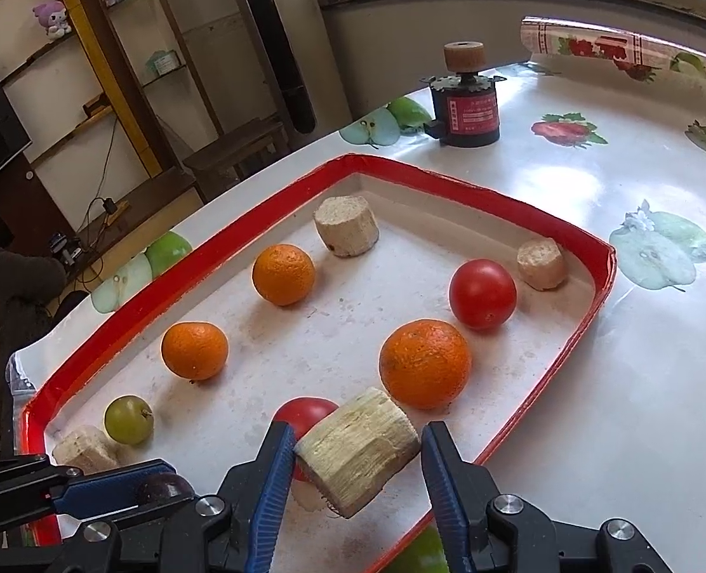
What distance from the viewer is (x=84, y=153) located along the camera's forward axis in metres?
1.518

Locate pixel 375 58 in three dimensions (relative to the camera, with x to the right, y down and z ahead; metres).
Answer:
(0.109, -1.152, 1.719)

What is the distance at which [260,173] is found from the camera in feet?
1.038

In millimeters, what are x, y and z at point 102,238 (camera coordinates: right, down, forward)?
(-1129, -250, 1504)

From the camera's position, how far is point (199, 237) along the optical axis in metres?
0.290

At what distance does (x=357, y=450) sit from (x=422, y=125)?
1.088 feet

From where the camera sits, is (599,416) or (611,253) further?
(611,253)

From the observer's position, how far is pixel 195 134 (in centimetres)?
179.9

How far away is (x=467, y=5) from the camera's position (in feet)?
3.852

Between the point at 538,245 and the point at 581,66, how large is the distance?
40.4 centimetres

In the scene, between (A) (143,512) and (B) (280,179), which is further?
(B) (280,179)

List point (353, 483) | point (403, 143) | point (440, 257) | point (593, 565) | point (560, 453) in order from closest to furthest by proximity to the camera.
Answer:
point (593, 565) → point (353, 483) → point (560, 453) → point (440, 257) → point (403, 143)

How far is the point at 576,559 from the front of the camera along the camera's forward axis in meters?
0.056

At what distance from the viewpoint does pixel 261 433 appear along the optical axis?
166 mm

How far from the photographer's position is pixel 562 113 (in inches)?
13.49

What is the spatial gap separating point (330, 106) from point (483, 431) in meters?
1.970

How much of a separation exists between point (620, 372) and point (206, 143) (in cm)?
208.5
